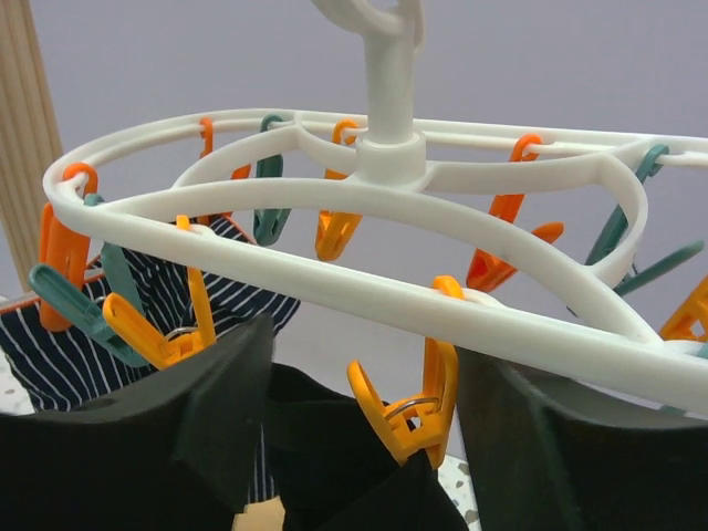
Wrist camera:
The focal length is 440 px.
<question>If this photo were printed on clear film and viewed from the back, would the orange clip located at 444,376 be on the right or left of the navy-and-white striped underwear located at 64,370?</question>
<answer>left</answer>
<question>If the navy-and-white striped underwear located at 64,370 and the orange clip located at 444,376 were swept rightward together in the camera's view, which of the orange clip located at 444,376 or the navy-and-white striped underwear located at 64,370 would be at the back, liable to be bumped from behind?</question>
<answer>the navy-and-white striped underwear</answer>
<question>Rebuilding this photo as paper cutout layers, should the orange clip located at 444,376 be placed in front of the navy-and-white striped underwear located at 64,370?</question>
<answer>yes</answer>
<question>Suppose the wrist-camera picture is spun 180 degrees. Of the teal clip located at 50,284 or the orange clip located at 444,376, which ends up closer to the image's bottom?</question>
<answer>the teal clip</answer>
<question>If fog creeps into the image from the top edge, which of the orange clip located at 444,376 or the teal clip located at 50,284 is swallowed first?</question>
<answer>the teal clip</answer>
<question>With view-space z negative in front of the camera, would the navy-and-white striped underwear located at 64,370 or the orange clip located at 444,376 have a z of greater magnitude? Answer the orange clip located at 444,376 or the navy-and-white striped underwear located at 64,370.</question>
<answer>the navy-and-white striped underwear</answer>
